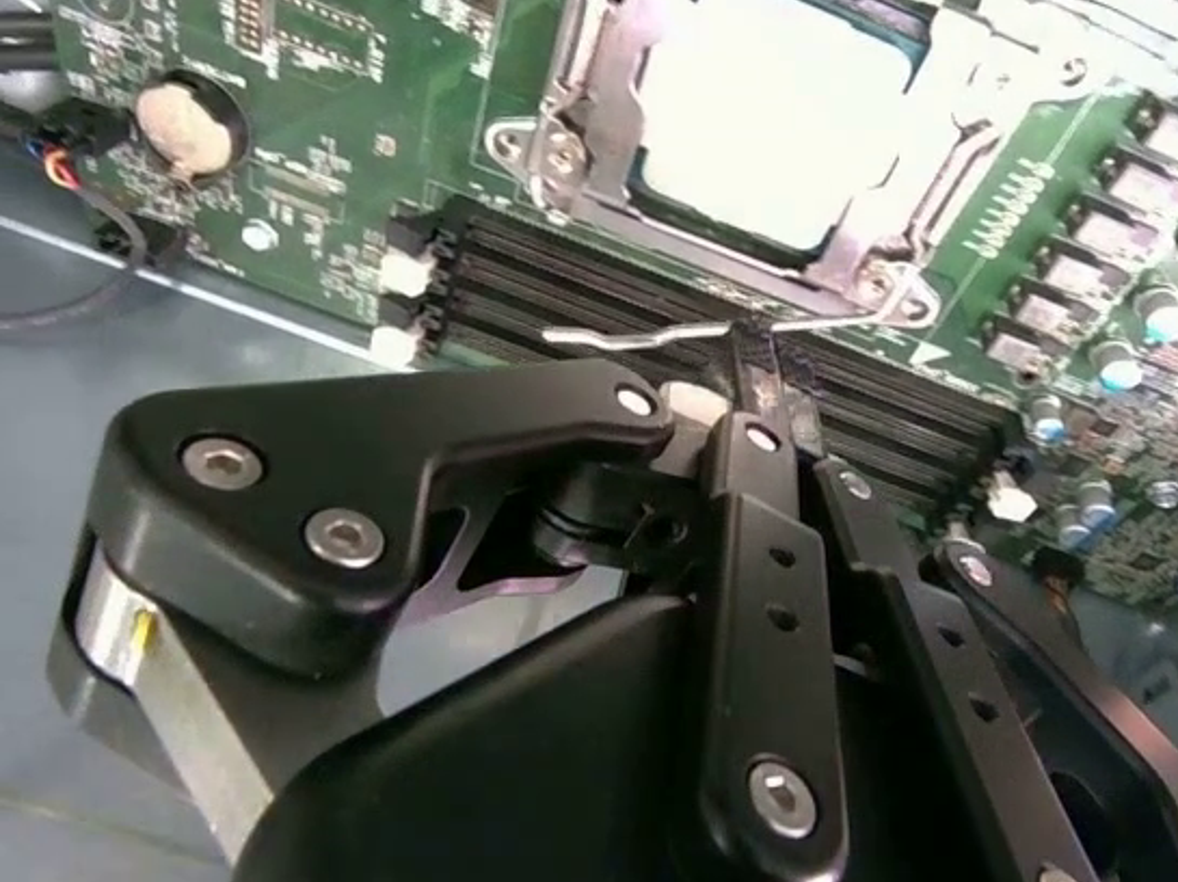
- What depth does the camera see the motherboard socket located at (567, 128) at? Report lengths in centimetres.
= 16.7
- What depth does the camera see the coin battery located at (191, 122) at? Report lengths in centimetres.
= 17.8
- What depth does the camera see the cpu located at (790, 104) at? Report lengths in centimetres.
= 15.6
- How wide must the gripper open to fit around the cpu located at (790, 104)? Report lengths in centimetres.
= 4.8
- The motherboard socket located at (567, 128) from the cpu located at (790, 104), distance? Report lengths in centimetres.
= 4.4
